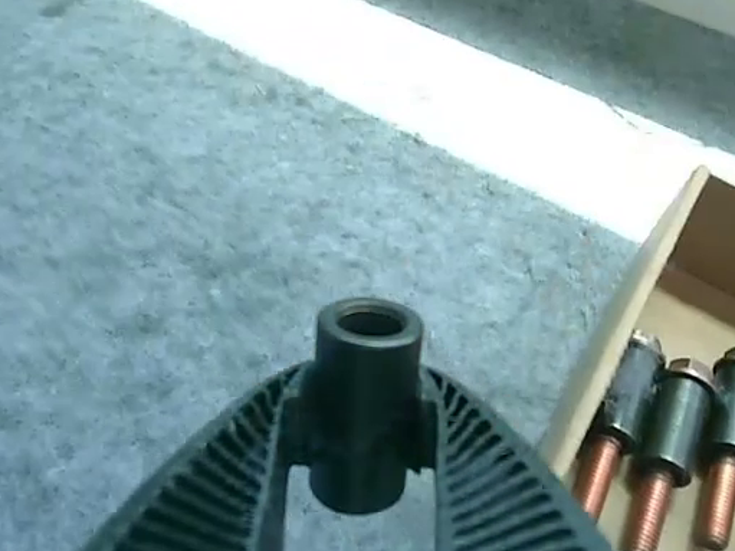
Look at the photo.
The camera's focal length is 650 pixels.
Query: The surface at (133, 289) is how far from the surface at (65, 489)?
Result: 7.1 centimetres
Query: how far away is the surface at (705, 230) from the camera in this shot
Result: 25.5 centimetres
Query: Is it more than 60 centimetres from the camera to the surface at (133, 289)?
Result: no
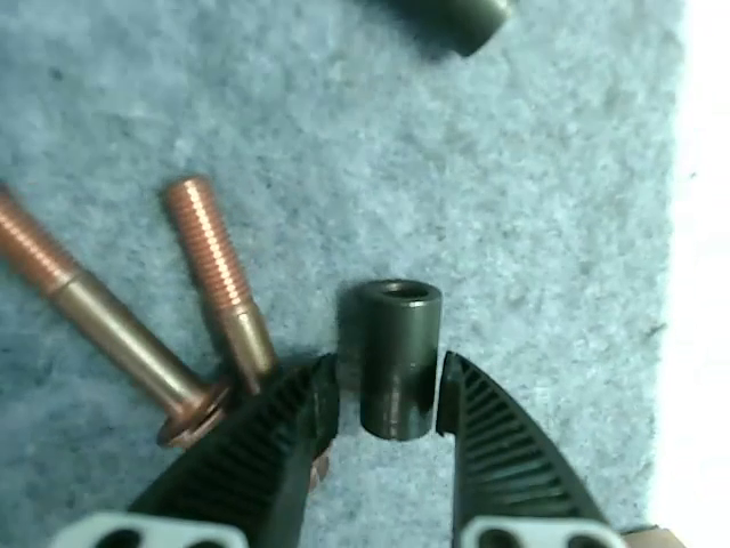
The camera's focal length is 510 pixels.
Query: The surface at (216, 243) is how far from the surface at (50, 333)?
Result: 4.1 centimetres
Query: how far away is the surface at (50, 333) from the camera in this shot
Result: 10.9 centimetres
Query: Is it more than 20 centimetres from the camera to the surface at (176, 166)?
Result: no
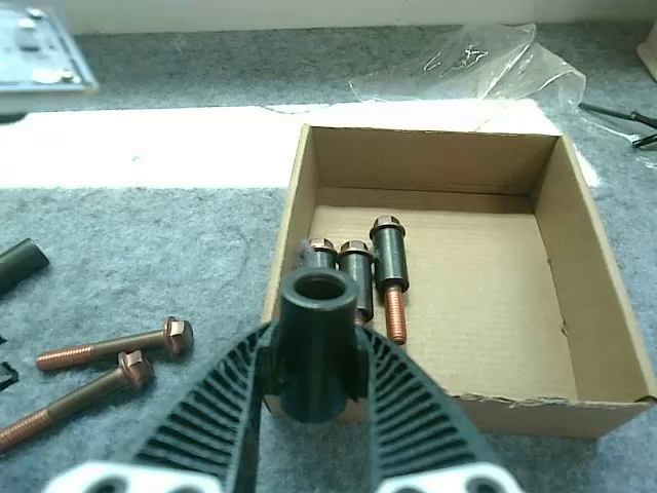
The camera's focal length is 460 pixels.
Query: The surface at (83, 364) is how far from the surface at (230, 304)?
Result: 7.5 centimetres
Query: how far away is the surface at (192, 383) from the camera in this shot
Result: 9.2 centimetres
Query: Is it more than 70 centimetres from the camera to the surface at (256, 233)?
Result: no
